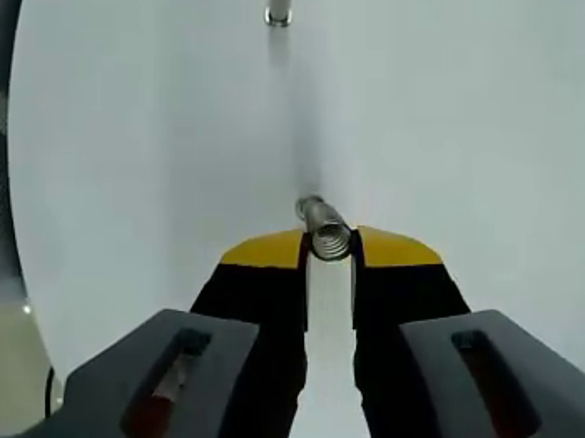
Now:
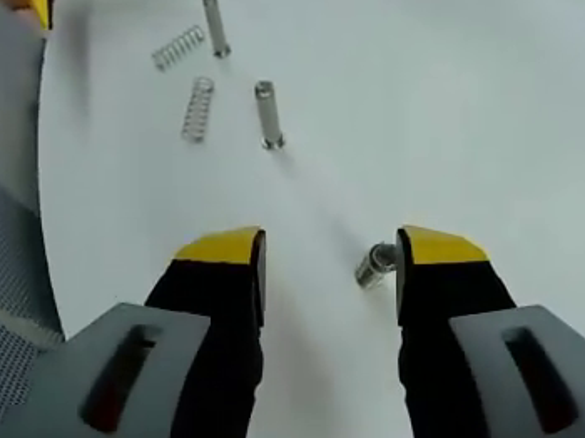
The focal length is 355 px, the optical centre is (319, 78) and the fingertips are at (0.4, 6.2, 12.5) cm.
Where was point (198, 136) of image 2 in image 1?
out of view
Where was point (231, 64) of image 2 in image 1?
out of view
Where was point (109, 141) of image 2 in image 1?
out of view
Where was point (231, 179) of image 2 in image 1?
[216, 44]
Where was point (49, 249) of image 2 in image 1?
[18, 46]
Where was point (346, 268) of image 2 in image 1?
[294, 193]
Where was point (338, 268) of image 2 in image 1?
[286, 189]
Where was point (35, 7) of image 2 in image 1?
out of view
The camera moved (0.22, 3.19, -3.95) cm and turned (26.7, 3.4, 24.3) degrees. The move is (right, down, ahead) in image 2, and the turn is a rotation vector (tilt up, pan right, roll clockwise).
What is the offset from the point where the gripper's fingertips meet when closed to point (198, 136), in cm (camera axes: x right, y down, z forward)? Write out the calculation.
Match in image 1: out of view, so can't triangulate
Depth ≈ 24.9 cm
Right of the camera ≈ -8.9 cm
Down from the camera ≈ 4.3 cm
From the fingertips = (right, down, depth) − fingertips = (-8.9, 4.3, 24.9) − (0.4, 6.2, 12.5) = (-9.3, -1.9, 12.4) cm
Would the fingertips close on that exact spot? no
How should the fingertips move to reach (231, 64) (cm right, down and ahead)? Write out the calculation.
Match in image 1: out of view, so can't triangulate
Depth ≈ 30.0 cm
Right of the camera ≈ -7.6 cm
Down from the camera ≈ -1.2 cm
From the fingertips = (right, down, depth) − fingertips = (-7.6, -1.2, 30.0) − (0.4, 6.2, 12.5) = (-8.0, -7.4, 17.5) cm
Would the fingertips close on that exact spot? no
